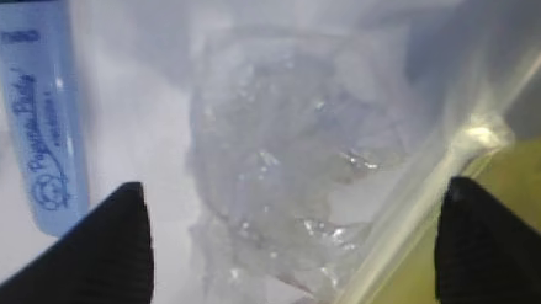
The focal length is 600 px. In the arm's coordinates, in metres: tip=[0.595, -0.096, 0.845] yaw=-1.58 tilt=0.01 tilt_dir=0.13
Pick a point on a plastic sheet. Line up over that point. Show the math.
Plastic sheet: at (284, 155)
Going straight down, the gripper lands at: (288, 93)
Error right in the image ≈ -0.001 m
Error up in the image ≈ -0.018 m
Image right, in the arm's axes = (cos(yaw), sin(yaw)) = (cos(-1.58), sin(-1.58)) = (-0.009, -1.000)
Image up, in the arm's axes = (-sin(yaw), cos(yaw)) = (1.000, -0.009)
Move = error right × image right + error up × image up = -0.001 × (-0.009, -1.000) + (-0.018) × (1.000, -0.009) = (-0.018, 0.001) m
New position = tip + move = (0.595, -0.096) + (-0.018, 0.001) = (0.577, -0.095) m
Distance to move = √((-0.018)² + 0.001²) = 0.018 m
Lined up before moving (within 0.02 m)? 0.018 < 0.02, so yes
